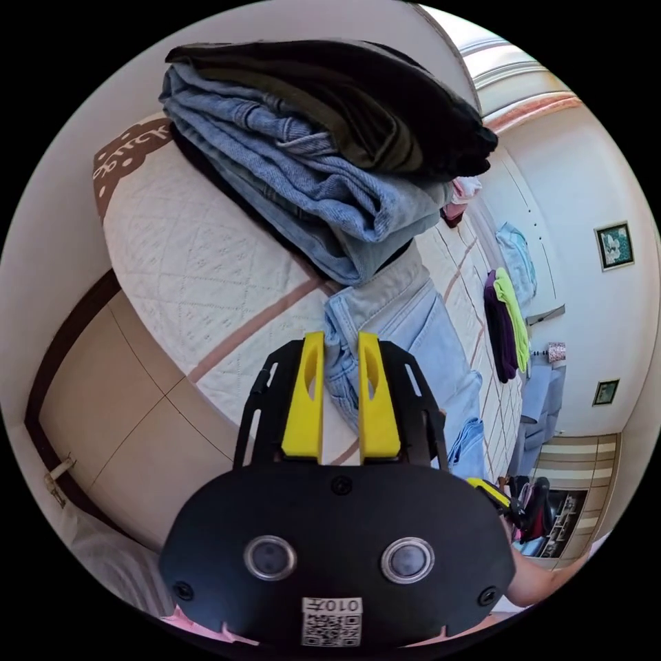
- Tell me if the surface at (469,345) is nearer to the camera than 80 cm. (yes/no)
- yes
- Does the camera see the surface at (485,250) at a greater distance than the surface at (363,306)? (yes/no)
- yes
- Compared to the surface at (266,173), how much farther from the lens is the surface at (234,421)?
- about 7.3 cm
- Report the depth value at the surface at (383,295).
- about 20.5 cm
